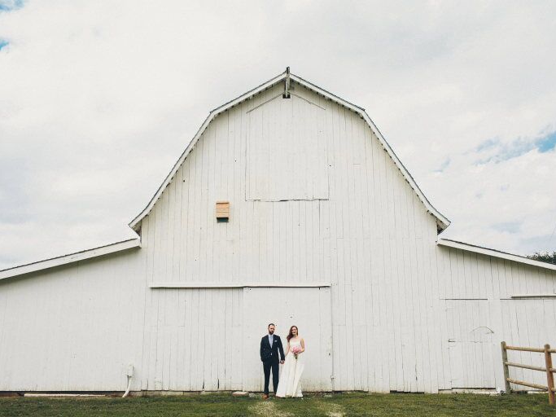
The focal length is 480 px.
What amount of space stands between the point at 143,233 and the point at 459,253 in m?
8.52

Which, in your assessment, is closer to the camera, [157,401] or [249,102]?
[157,401]

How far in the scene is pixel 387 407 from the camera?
400 inches

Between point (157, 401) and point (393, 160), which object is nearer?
point (157, 401)

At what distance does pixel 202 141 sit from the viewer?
1354 cm

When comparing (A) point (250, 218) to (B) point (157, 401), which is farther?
(A) point (250, 218)

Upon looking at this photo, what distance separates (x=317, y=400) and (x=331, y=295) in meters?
2.69

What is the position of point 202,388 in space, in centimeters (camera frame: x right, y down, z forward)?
(-194, 462, 1235)

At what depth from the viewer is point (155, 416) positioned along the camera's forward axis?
929 centimetres

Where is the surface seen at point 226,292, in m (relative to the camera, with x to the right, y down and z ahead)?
(-1.37, 2.24, 12.83)

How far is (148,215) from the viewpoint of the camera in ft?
43.4

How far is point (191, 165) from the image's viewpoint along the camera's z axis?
13.4 meters

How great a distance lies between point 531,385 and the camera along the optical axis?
37.0 ft

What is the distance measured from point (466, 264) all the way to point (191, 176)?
25.6 ft

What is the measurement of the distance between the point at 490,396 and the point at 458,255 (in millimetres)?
3520

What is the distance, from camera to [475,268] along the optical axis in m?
12.9

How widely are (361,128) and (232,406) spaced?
26.3 feet

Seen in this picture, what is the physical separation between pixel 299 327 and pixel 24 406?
6.58 metres

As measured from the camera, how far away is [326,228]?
13135 mm

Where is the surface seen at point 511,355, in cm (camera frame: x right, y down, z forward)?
(596, 375, 1241)

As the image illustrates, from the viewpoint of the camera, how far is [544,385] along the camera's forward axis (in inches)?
469
